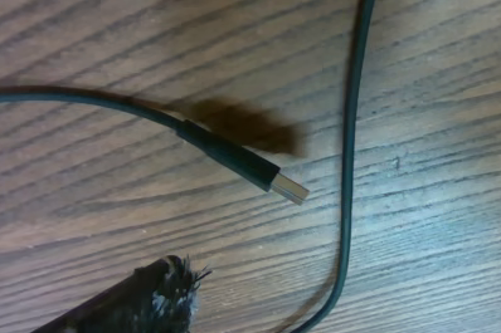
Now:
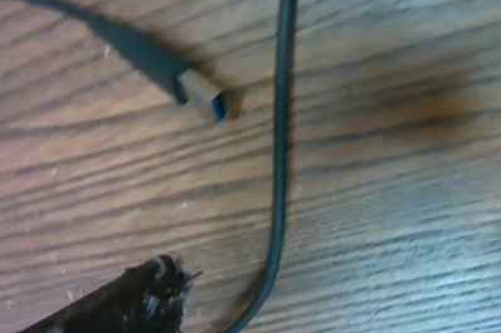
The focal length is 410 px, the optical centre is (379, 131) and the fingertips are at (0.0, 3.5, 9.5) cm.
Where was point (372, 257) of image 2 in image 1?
[409, 269]
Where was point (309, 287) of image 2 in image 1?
[360, 291]
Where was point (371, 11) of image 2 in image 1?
[418, 105]
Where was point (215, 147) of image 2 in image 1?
[285, 207]
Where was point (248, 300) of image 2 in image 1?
[318, 302]
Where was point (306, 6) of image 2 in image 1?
[362, 103]
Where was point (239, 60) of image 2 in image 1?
[305, 144]
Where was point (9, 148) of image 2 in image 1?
[102, 216]
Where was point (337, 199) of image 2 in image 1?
[386, 234]
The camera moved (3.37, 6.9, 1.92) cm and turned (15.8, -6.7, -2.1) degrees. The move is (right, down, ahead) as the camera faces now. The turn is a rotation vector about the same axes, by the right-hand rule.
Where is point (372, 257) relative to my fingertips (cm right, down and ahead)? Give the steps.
In image 1: (409, 269)
Lens distortion: small
Corrected for the turn = (409, 269) rotated by (-15.8, 6.7, 2.1) degrees = (458, 418)
Shift in y = 418 − 257 = 161 px
Pixels from centre = 418 − 131 = 287 px
Depth = (focal length × move down − pixels from centre × move ahead) / shift = (410 × 6.9 − 287 × 1.92) / 161 = (2829 − 551.04) / 161 = 2277.96 / 161 = 14.1 cm
Right of the camera = (x − centre x) × depth / focal length = (372 − 379) × 14.1 / 410 = -0.2 cm
Down from the camera = (y − centre y) × depth / focal length = (257 − 131) × 14.1 / 410 = 4.3 cm
From the fingertips = (right, down, depth) − fingertips = (-0.2, 4.3, 14.1) − (0.0, 3.5, 9.5) = (-0.2, 0.8, 4.6) cm
Would closing now pinch that exact spot? no
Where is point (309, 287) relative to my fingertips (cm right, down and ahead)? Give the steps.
In image 1: (360, 291)
Lens distortion: small
Corrected for the turn = (360, 291) rotated by (-15.8, 6.7, 2.1) degrees = (400, 441)
Shift in y = 441 − 287 = 154 px
Pixels from centre = 441 − 131 = 310 px
Depth = (focal length × move down − pixels from centre × move ahead) / shift = (410 × 6.9 − 310 × 1.92) / 154 = (2829 − 595.2) / 154 = 2233.8 / 154 = 14.5 cm
Right of the camera = (x − centre x) × depth / focal length = (309 − 379) × 14.5 / 410 = -2.5 cm
Down from the camera = (y − centre y) × depth / focal length = (287 − 131) × 14.5 / 410 = 5.5 cm
From the fingertips = (right, down, depth) − fingertips = (-2.5, 5.5, 14.5) − (0.0, 3.5, 9.5) = (-2.5, 2.0, 5.0) cm
Would closing now pinch that exact spot? no
